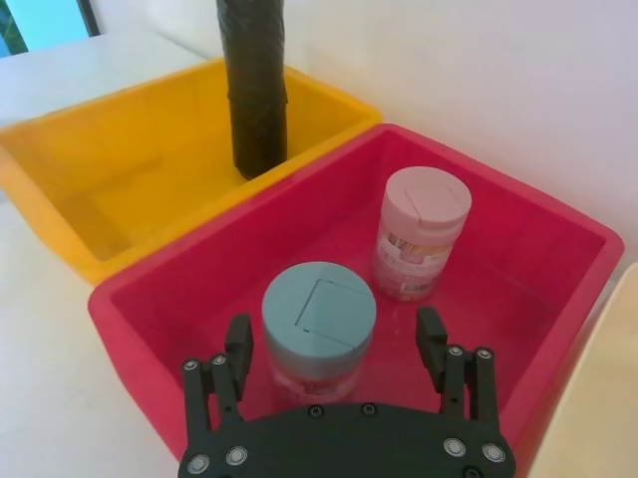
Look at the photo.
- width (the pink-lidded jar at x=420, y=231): 2 inches
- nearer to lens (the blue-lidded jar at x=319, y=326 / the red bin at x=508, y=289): the blue-lidded jar
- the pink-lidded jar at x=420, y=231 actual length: 3 inches
